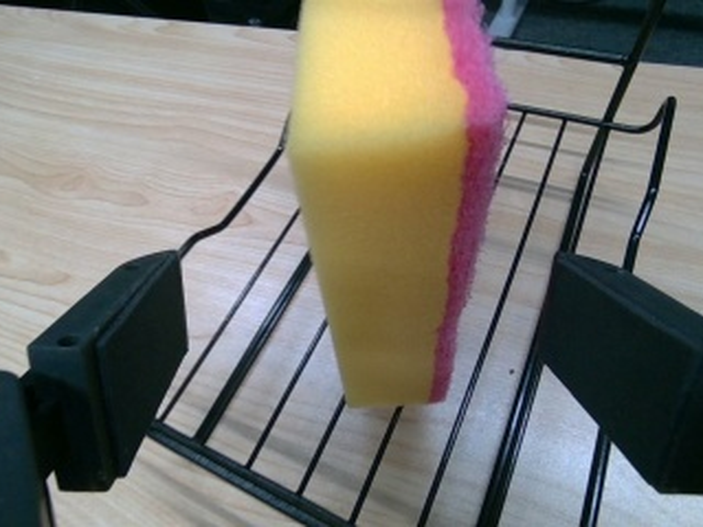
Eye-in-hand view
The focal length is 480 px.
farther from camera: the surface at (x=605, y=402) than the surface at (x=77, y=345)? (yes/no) Yes
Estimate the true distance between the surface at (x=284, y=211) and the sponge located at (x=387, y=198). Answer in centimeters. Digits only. 18.2
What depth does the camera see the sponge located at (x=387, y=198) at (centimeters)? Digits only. 7.3
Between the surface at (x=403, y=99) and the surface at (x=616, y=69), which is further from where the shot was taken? surface at (x=616, y=69)
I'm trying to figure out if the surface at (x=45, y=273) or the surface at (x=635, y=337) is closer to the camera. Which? surface at (x=635, y=337)
